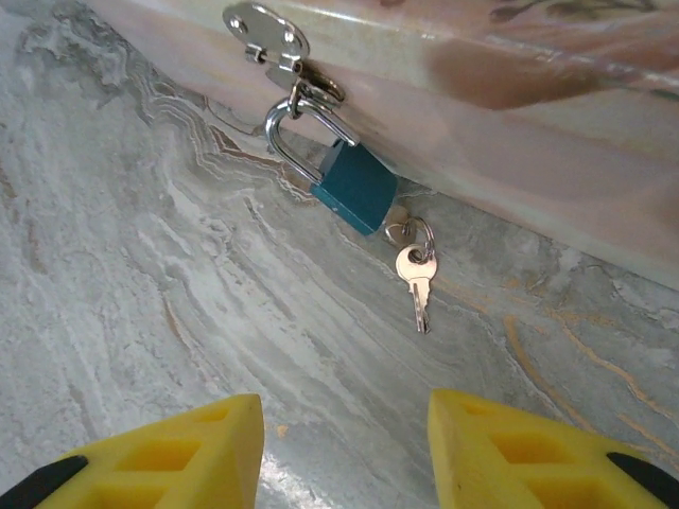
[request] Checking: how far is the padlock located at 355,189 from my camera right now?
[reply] 12.9 centimetres
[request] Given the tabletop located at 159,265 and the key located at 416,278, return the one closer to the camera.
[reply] the key
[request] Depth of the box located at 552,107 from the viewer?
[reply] 6.5 centimetres
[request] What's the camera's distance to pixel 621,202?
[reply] 8.4 centimetres
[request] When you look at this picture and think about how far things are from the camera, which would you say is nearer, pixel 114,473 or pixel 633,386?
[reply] pixel 114,473
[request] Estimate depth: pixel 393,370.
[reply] 13.9 centimetres
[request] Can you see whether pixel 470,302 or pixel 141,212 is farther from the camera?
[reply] pixel 141,212
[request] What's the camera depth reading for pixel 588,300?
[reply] 12.6 centimetres
